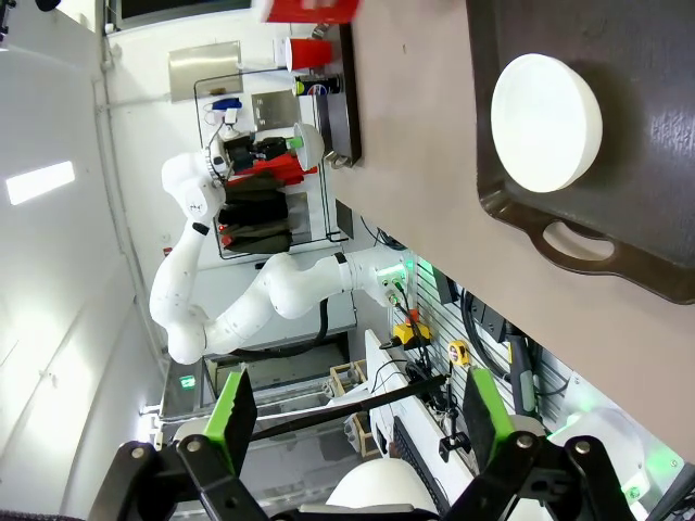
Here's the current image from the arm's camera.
the spot at pixel x=573, y=105 distance from lens: 0.2 meters
the spot at pixel x=178, y=373 distance from lens: 4.1 meters
the spot at pixel x=23, y=212 distance from lens: 1.8 meters
the spot at pixel x=533, y=237 distance from lens: 0.3 meters
